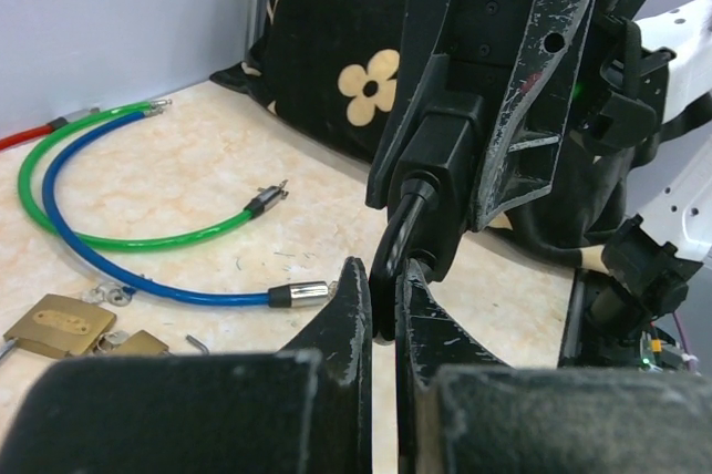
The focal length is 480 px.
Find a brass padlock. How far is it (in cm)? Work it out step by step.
Pixel: (58, 330)
Edges: (50, 356), (69, 298)
Apparent size = sqrt((69 - 50)**2 + (356 - 298)**2) = 61 px
Real size ~ 5.3 cm
Depth = focal length * real size / apparent size = 480 * 5.3 / 61 = 41.7 cm
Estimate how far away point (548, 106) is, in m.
0.202
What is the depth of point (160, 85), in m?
0.813
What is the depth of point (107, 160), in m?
0.626
